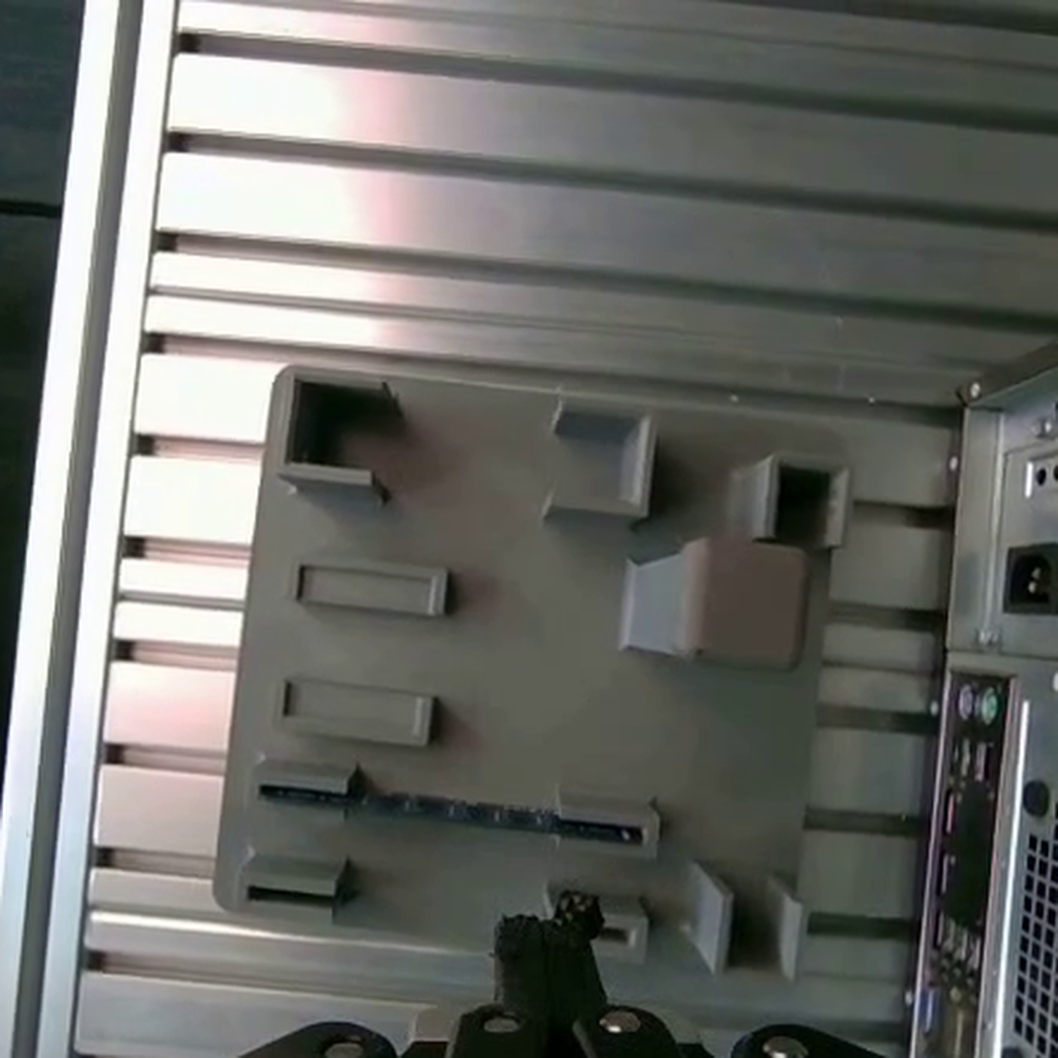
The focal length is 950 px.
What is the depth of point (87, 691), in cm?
36.2
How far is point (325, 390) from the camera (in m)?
0.333
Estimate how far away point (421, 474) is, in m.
0.359
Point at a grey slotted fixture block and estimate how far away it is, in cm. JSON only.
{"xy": [488, 758], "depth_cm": 35.5}
